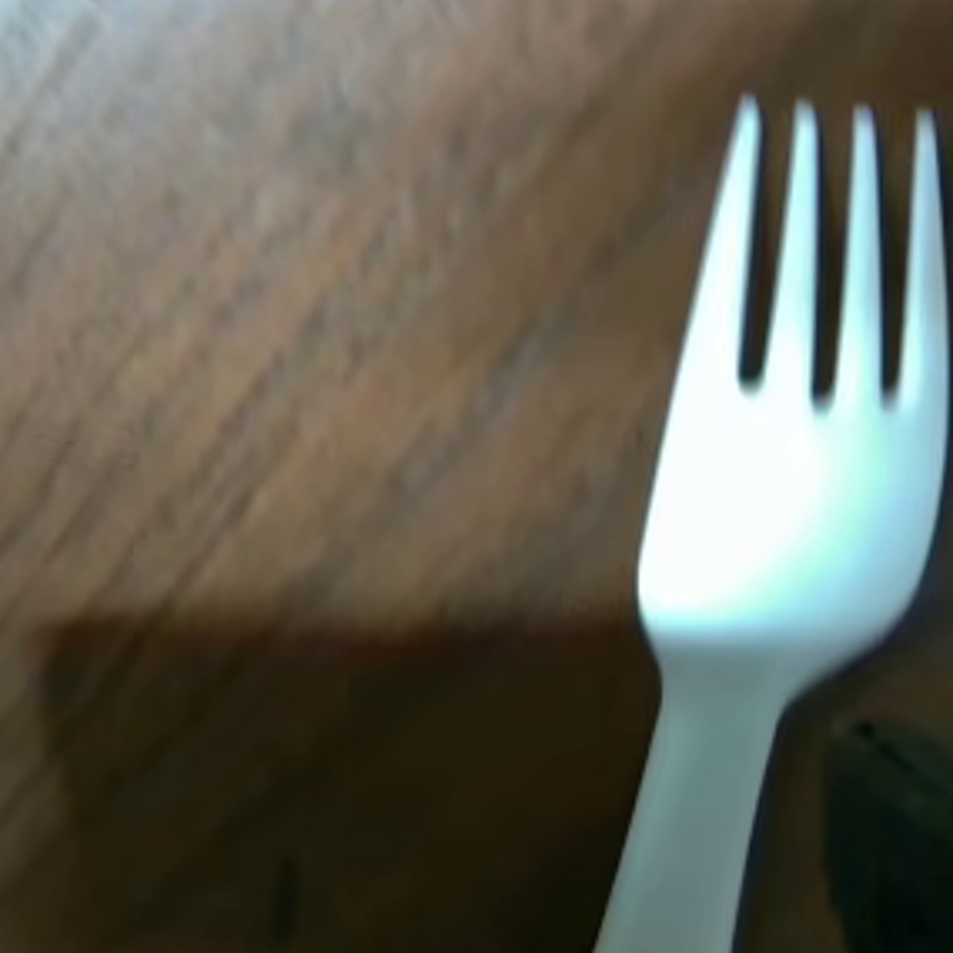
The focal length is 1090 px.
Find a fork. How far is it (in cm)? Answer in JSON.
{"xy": [797, 486], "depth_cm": 9.7}
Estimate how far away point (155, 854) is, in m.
0.126
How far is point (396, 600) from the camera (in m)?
0.113
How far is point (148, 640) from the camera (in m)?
0.115
